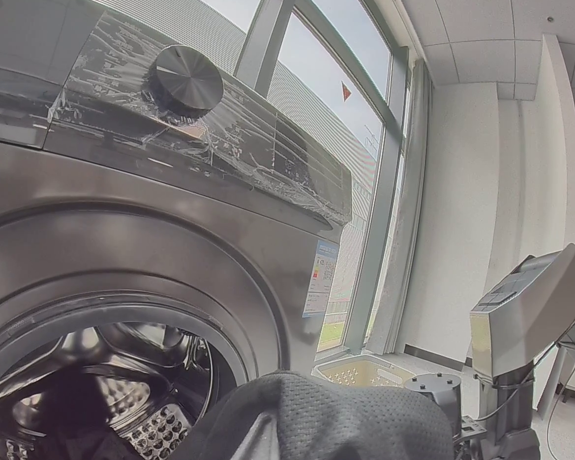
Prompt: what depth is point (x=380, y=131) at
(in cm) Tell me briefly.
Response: Approximately 218.1 centimetres.

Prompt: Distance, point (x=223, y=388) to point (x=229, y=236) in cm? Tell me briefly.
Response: Close to 21.1 centimetres.

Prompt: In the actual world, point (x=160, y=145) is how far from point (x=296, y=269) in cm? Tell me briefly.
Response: Somewhere around 20.7 centimetres.

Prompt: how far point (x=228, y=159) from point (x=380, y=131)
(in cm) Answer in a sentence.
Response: It's about 230.1 centimetres.

